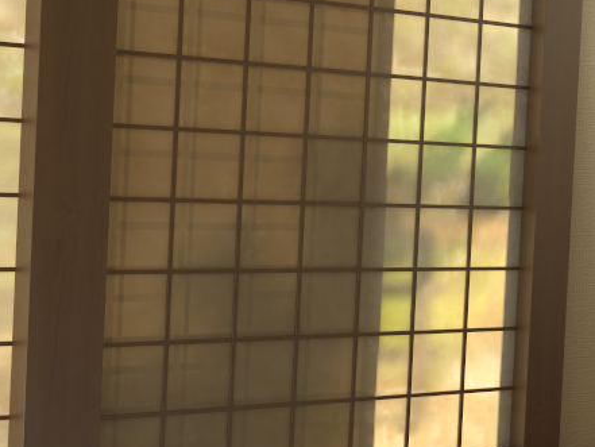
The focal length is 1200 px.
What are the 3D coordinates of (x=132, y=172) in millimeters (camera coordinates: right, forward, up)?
(-562, 4153, 177)

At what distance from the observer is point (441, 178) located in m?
4.73

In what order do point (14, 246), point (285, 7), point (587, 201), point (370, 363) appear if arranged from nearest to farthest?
1. point (14, 246)
2. point (285, 7)
3. point (370, 363)
4. point (587, 201)

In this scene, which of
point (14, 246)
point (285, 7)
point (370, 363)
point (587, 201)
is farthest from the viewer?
point (587, 201)

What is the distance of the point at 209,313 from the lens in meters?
4.32

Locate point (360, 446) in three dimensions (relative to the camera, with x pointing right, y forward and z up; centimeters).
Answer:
(25, 465, -86)

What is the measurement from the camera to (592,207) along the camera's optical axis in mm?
5073

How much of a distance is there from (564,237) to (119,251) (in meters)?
1.88

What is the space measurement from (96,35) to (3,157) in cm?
52

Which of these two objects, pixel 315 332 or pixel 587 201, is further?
pixel 587 201

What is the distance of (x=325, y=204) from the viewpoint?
14.8ft

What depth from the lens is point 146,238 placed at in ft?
13.8

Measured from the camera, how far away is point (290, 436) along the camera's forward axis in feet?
14.8

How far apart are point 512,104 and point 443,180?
46 cm

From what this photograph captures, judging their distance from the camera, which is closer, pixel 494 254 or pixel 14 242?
pixel 14 242

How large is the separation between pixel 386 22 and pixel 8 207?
1563 mm

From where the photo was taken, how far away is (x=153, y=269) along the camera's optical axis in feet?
13.8

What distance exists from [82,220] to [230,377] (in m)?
0.82

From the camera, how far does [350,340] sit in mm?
4599

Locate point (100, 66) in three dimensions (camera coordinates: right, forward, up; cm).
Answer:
(-65, 398, 52)

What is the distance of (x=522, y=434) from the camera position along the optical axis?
4904mm

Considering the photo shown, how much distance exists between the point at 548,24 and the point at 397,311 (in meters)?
1.32

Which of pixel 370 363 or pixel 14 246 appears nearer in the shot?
pixel 14 246
